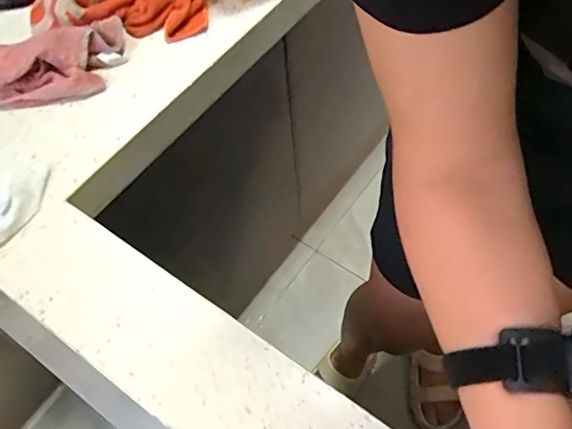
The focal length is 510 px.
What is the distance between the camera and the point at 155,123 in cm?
56.4

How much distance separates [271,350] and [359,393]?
31.08 inches

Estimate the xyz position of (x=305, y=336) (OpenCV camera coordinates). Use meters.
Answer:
(0.049, 0.303, 1.248)

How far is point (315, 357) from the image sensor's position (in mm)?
1240

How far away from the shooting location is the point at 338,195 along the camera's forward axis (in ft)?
4.529

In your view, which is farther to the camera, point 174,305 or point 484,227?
point 174,305

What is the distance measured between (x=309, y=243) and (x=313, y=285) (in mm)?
121

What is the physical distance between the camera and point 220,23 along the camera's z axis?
64.7 cm

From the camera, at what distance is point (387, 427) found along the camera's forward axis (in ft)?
1.255

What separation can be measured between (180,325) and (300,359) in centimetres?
82.7

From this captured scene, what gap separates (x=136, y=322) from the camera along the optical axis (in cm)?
44.4

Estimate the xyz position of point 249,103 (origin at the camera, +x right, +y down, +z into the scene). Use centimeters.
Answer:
(-5.4, -16.8, 77.4)

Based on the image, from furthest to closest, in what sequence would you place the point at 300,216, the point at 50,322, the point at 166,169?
the point at 300,216, the point at 166,169, the point at 50,322

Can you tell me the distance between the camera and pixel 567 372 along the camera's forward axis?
274 mm

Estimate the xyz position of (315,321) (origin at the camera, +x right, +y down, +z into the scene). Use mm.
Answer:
(76, 271, 1264)

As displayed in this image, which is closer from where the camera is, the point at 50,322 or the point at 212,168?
the point at 50,322

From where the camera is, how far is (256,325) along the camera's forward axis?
1.223 m

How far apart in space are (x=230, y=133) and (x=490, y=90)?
0.547 meters

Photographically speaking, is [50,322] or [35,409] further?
[35,409]

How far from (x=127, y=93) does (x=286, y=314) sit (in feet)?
2.599

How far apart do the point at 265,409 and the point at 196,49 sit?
1.390 ft

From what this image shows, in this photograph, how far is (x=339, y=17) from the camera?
88.0cm

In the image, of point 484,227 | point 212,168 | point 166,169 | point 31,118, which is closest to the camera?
point 484,227
